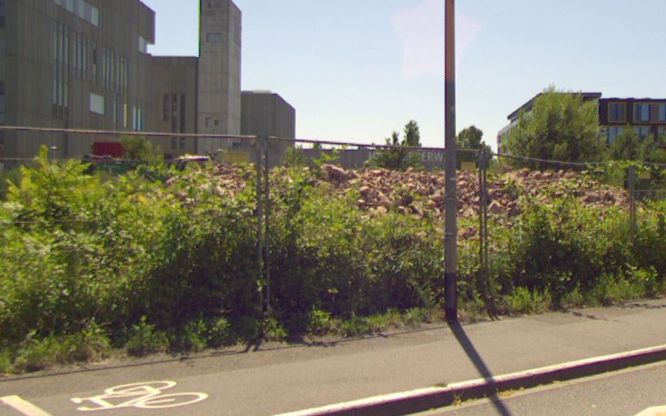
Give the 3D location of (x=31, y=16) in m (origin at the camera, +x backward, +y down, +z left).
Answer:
(-72.20, -15.54, 25.36)

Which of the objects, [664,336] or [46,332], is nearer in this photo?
[46,332]

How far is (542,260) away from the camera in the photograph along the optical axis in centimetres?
1187

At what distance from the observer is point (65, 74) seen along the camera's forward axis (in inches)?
3137

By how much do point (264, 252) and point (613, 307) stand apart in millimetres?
4946

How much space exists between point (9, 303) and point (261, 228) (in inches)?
99.0

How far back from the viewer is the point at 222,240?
8.52m

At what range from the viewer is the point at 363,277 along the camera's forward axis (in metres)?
9.56

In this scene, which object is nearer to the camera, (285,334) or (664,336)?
(285,334)

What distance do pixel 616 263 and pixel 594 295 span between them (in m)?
1.33

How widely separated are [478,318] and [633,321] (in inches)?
73.8

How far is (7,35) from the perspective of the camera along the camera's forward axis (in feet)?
228

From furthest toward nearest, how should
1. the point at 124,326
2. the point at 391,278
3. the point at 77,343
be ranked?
the point at 391,278 → the point at 124,326 → the point at 77,343

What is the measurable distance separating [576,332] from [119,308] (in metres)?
4.87

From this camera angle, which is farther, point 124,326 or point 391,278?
point 391,278

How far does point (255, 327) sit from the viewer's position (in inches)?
327

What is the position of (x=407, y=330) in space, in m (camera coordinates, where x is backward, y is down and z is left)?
(-8.93, 1.25, -0.80)

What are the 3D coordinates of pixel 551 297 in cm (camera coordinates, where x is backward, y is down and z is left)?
(-1107, 115, -291)

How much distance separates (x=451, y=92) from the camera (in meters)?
9.81

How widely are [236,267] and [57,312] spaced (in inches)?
73.0

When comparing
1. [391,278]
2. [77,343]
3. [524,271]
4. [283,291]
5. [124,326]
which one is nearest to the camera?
[77,343]

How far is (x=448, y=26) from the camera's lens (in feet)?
31.9

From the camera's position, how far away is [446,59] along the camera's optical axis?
31.8 feet
